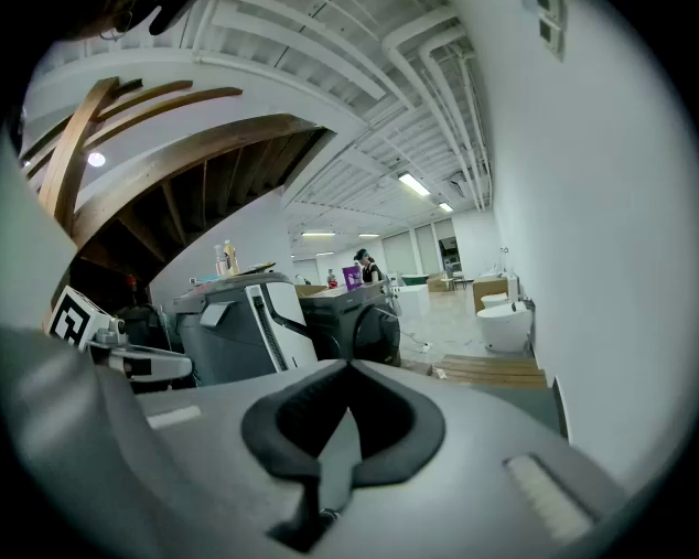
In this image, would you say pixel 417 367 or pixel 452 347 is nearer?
pixel 417 367

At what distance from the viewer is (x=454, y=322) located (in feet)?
8.692

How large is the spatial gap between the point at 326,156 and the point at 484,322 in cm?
267.5

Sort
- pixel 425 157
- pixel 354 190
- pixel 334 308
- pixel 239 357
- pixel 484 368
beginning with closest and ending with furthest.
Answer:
pixel 239 357 → pixel 334 308 → pixel 484 368 → pixel 425 157 → pixel 354 190

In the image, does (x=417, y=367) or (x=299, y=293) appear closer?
(x=417, y=367)

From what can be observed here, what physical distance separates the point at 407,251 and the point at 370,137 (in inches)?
171.07

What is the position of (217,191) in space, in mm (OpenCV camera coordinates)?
(-1212, -810, 1185)

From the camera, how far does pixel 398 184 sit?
2.732 metres

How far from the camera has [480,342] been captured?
1.797 meters

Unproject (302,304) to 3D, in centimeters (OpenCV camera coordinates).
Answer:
(-36.3, 19.7, 125.6)

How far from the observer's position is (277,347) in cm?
75.3

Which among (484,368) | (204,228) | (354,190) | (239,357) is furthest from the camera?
(354,190)

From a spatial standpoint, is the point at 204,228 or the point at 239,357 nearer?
the point at 239,357

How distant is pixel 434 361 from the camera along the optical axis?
5.770 feet

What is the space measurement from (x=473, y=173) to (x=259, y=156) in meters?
3.238

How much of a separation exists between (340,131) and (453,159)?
7.295 feet

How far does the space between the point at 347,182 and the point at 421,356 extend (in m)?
2.993

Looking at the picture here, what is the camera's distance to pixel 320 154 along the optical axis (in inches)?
62.93

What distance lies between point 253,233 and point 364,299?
65.83 inches

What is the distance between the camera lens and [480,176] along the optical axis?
2373mm

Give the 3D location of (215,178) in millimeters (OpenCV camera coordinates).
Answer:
(-1111, -839, 1026)

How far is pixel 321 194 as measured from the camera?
2.985 metres

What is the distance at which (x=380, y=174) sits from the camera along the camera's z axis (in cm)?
236.4
